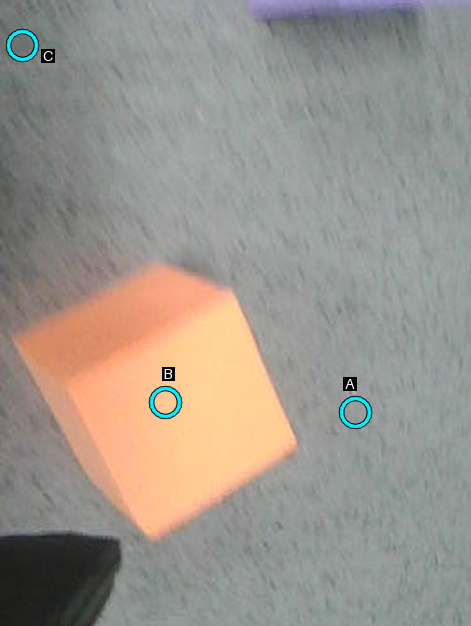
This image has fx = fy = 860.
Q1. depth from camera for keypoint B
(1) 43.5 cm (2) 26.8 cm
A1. (2)

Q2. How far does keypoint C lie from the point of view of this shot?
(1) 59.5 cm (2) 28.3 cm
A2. (2)

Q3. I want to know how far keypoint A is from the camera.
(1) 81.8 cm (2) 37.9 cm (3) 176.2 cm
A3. (2)

